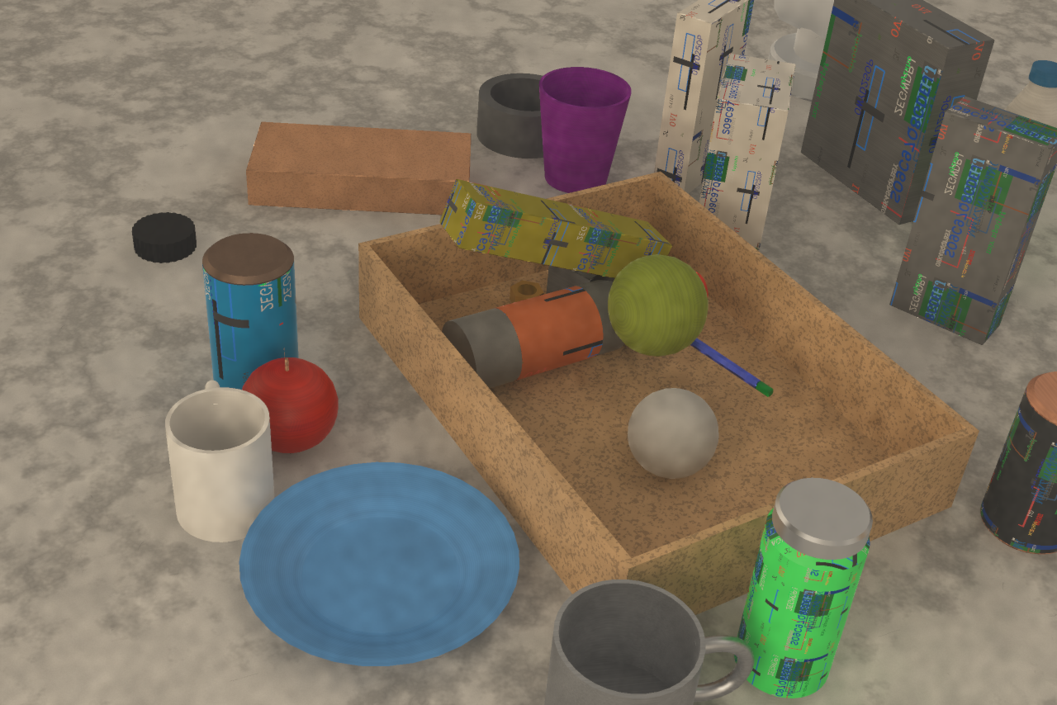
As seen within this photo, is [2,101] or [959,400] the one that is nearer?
[959,400]

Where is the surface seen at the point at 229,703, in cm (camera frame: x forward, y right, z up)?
(79.3, -18.1, -21.2)

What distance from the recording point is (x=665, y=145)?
1.292 meters

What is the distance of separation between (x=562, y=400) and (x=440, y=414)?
0.329 ft

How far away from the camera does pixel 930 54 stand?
120.7cm

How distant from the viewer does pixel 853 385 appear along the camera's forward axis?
102.9 cm

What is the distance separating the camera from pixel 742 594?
35.12 inches

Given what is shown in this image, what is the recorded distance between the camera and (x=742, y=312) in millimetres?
1133

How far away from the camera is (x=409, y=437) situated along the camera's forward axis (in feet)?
3.269

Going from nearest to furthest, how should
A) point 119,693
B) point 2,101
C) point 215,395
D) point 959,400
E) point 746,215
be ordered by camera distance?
point 119,693 < point 215,395 < point 959,400 < point 746,215 < point 2,101

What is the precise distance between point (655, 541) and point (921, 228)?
1.322ft

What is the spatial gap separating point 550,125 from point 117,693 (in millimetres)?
689

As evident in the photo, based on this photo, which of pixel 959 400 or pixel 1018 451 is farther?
pixel 959 400

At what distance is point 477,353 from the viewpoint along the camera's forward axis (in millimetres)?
1000

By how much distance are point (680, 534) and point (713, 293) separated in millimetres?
301

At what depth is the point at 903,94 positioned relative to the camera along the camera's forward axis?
125.0 cm

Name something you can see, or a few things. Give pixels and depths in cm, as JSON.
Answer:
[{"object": "box", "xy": [698, 84], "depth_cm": 123.7}]

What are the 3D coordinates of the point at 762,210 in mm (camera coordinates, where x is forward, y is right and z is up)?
(1188, 212, 128)
